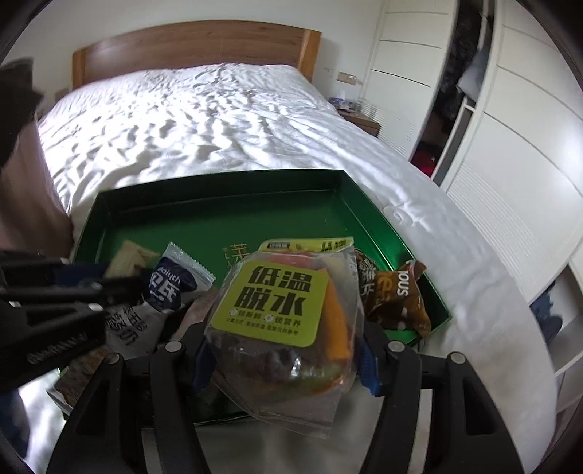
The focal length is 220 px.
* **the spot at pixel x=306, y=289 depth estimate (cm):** 9.0
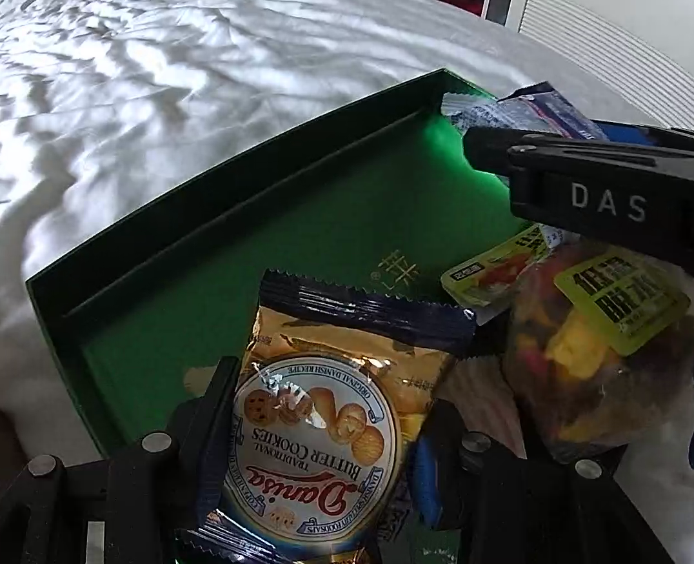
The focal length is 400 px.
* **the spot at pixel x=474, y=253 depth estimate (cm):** 20.1
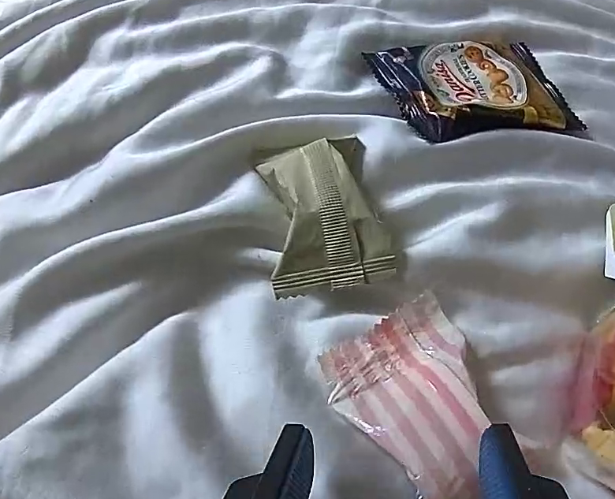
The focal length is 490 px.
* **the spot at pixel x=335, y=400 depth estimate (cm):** 13.8
